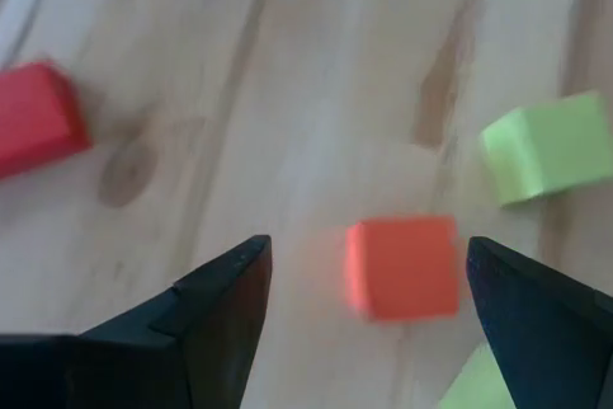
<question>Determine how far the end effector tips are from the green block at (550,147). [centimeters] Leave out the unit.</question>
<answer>7.2</answer>
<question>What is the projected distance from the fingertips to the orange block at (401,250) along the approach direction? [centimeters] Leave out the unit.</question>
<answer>1.2</answer>
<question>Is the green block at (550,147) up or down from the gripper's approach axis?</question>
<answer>up</answer>
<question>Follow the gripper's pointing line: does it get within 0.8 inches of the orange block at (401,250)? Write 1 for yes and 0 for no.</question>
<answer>1</answer>
